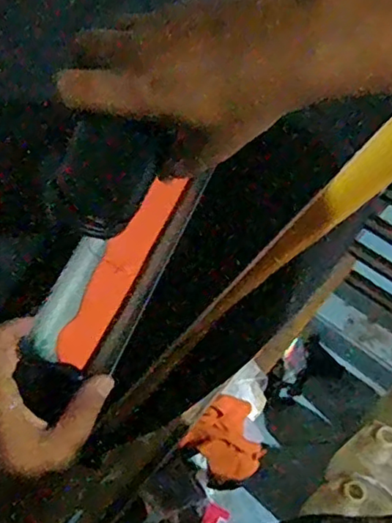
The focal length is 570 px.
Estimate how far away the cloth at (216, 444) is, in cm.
97.0
